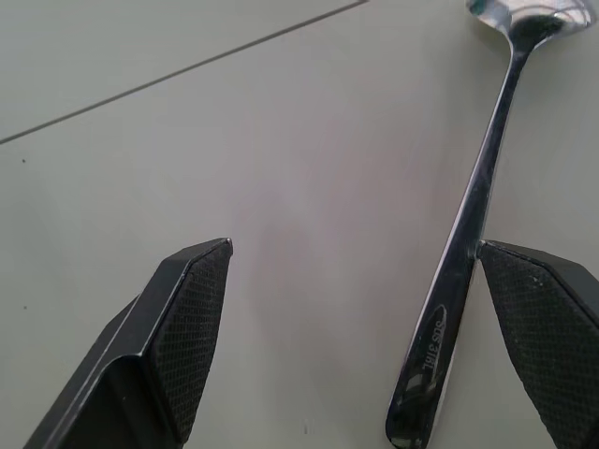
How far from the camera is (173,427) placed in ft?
0.207

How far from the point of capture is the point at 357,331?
103 millimetres

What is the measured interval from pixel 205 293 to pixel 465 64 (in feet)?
0.403

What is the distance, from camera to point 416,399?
9.3 cm

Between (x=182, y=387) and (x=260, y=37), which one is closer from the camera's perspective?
(x=182, y=387)

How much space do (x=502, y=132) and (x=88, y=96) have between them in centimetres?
16.5

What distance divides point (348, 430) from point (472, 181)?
0.079 meters

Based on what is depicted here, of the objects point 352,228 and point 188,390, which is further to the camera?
point 352,228

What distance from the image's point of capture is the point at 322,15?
158 mm

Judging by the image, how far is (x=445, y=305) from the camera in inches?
3.88

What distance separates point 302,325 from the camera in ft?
0.344

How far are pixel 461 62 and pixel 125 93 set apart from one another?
0.136m

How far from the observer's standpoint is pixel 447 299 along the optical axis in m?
0.099

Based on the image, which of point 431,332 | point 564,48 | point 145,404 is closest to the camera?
point 145,404

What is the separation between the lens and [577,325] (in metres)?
0.062

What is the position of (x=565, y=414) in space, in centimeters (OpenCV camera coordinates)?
(4.7, 3.3, 6.4)

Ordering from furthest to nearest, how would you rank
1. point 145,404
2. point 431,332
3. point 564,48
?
point 564,48
point 431,332
point 145,404

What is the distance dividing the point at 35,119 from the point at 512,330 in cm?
19.5

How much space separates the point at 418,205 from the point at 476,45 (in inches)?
2.83

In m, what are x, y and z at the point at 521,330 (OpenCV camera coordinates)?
(0.048, 0.022, 0.078)

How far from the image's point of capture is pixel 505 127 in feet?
0.387

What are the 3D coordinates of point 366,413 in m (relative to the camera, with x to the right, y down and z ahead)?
(0.019, 0.049, 0.096)

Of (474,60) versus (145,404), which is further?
(474,60)
